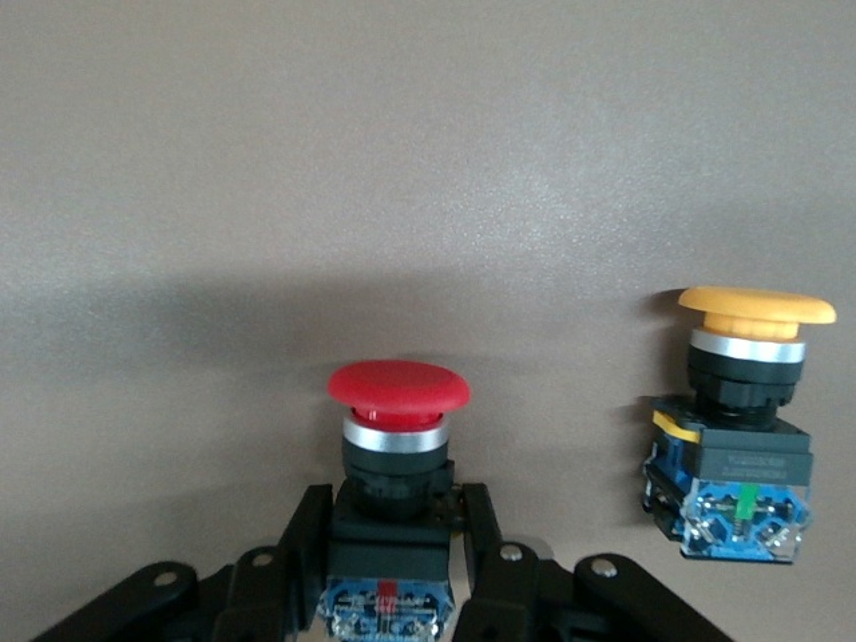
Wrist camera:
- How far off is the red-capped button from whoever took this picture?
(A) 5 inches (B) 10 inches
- (A) 5 inches
